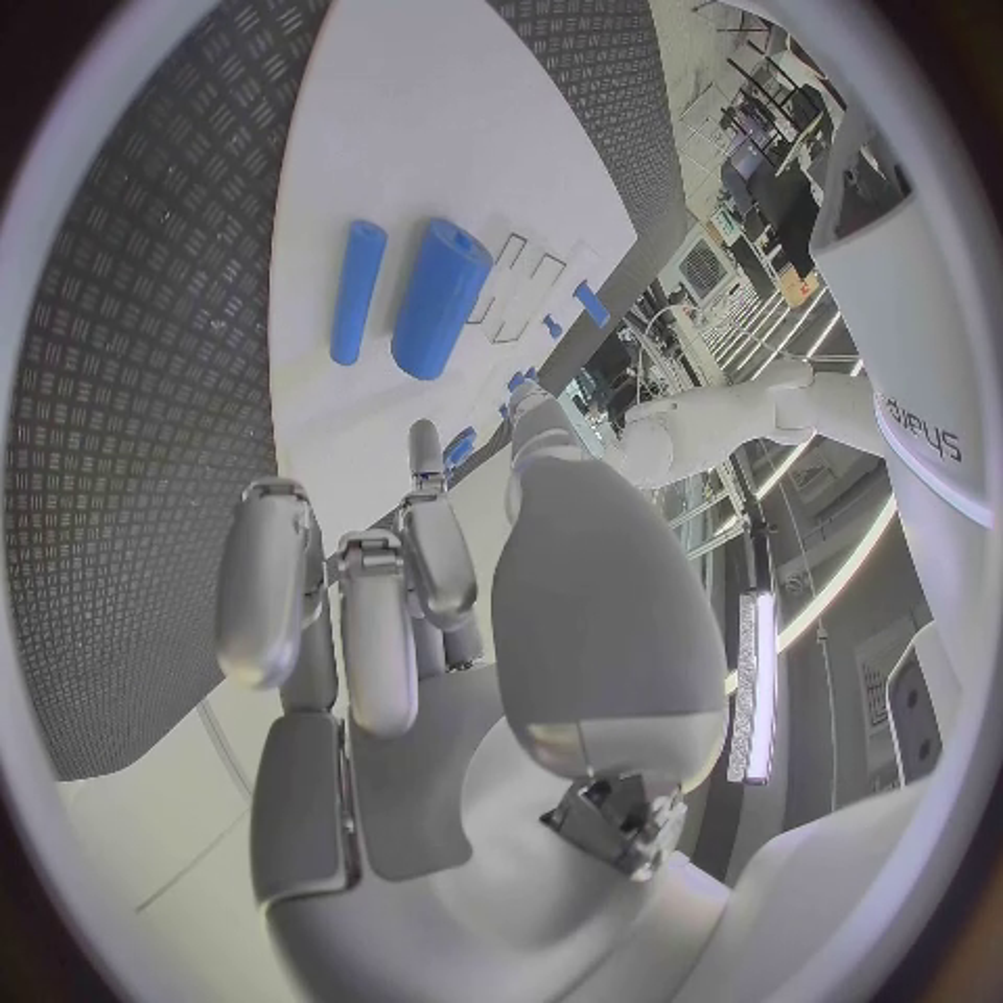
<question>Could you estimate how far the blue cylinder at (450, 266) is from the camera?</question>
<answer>0.103 meters</answer>
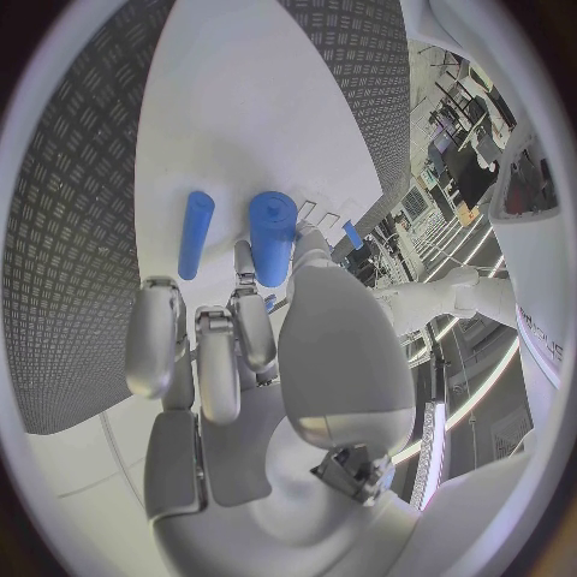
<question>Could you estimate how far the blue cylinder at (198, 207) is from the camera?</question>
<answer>0.070 meters</answer>
